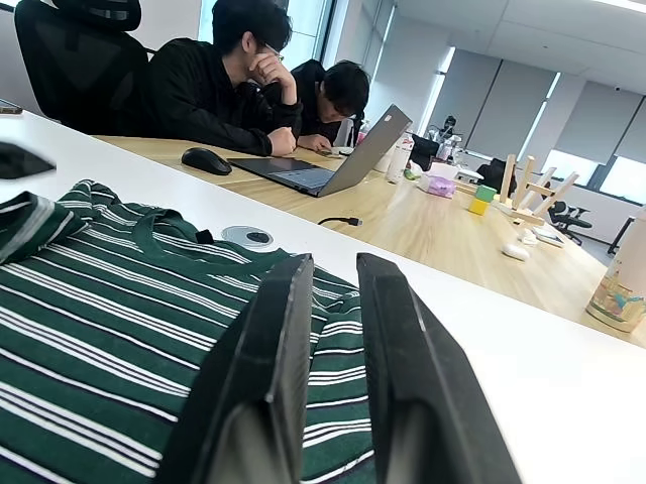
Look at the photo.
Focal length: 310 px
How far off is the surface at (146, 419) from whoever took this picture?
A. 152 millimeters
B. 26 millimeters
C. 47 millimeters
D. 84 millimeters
A
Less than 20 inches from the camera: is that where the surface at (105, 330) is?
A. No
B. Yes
B
